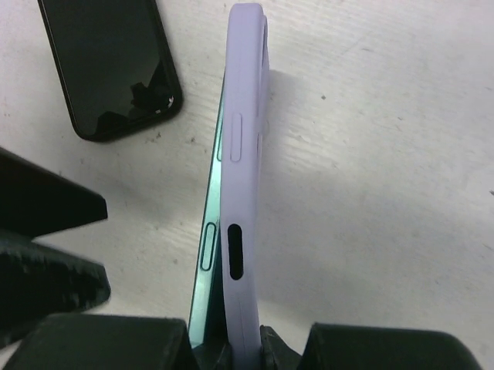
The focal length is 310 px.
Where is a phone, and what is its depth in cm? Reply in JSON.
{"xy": [117, 73], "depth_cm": 17.0}
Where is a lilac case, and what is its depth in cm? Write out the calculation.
Location: (248, 61)
Edge pixels: (221, 185), (258, 186)
Apparent size = √((258 - 221)² + (186 - 185)²) = 37 px
Real size ≈ 1.2 cm
Distance from the camera = focal length × real size / apparent size = 310 × 1.2 / 37 = 10.1 cm
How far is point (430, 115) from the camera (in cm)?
15.3
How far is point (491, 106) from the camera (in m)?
0.15
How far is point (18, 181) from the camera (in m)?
0.13
